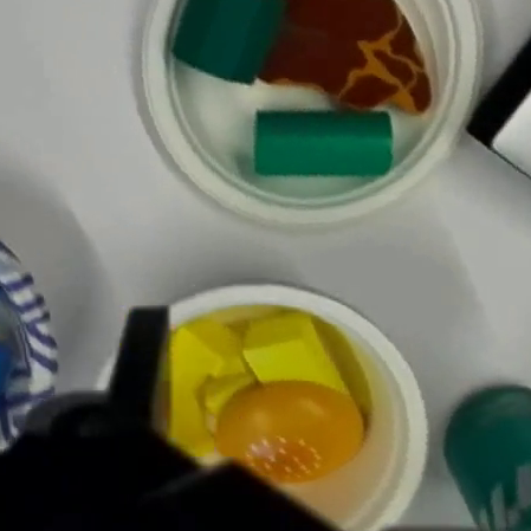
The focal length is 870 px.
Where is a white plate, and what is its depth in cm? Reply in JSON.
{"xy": [315, 209], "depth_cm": 41.6}
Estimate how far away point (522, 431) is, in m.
0.41
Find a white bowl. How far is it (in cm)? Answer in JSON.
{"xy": [406, 403], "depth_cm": 39.3}
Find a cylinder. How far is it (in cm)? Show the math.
Position in the image: (322, 143)
Opposite edges: (253, 144), (393, 144)
Size in the image = 393 - 253 = 140 px
Real size ≈ 6.4 cm
Distance from the camera = focal length · real size / size in the image = 870 · 6.4 / 140 = 39.8 cm
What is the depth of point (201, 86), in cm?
40.1
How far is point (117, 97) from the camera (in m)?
0.40
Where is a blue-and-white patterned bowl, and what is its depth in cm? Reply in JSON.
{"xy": [33, 315], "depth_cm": 39.6}
